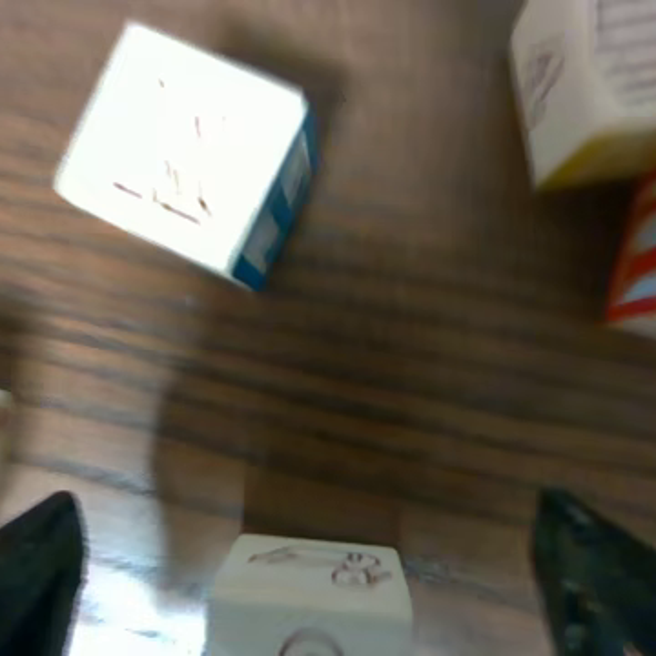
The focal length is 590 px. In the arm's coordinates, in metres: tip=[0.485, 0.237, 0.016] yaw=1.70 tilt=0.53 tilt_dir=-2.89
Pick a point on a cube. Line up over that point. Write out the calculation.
Cube: at (308, 600)
Going straight down, the gripper lands at: (302, 521)
Offset right in the image ≈ 0.002 m
Offset up in the image ≈ -0.006 m
Image right, in the arm's axes = (cos(yaw), sin(yaw)) = (cos(1.70), sin(1.70)) = (-0.129, 0.992)
Image up, in the arm's axes = (-sin(yaw), cos(yaw)) = (-0.992, -0.129)
Move = offset right * image right + offset up * image up = 0.002 * (-0.129, 0.992) + (-0.006) * (-0.992, -0.129) = (0.006, 0.003) m
Goal = tip + move = (0.485, 0.237) + (0.006, 0.003) = (0.491, 0.240) m
Distance to move = sqrt(0.006^2 + 0.003^2) = 0.007 m
Lined up before the move (within 0.02 m)? 0.007 < 0.02, so yes
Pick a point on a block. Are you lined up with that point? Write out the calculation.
Block: at (190, 161)
Going straight down, the gripper lands at: (302, 521)
Offset right in the image ≈ -0.015 m
Offset up in the image ≈ 0.057 m
Image right, in the arm's axes = (cos(yaw), sin(yaw)) = (cos(1.70), sin(1.70)) = (-0.129, 0.992)
Image up, in the arm's axes = (-sin(yaw), cos(yaw)) = (-0.992, -0.129)
Move = offset right * image right + offset up * image up = -0.015 * (-0.129, 0.992) + 0.057 * (-0.992, -0.129) = (-0.055, -0.022) m
Goal = tip + move = (0.485, 0.237) + (-0.055, -0.022) = (0.430, 0.215) m
Distance to move = sqrt((-0.055)^2 + (-0.022)^2) = 0.059 m
Lined up (within 0.02 m)? 0.059 >= 0.02, so no
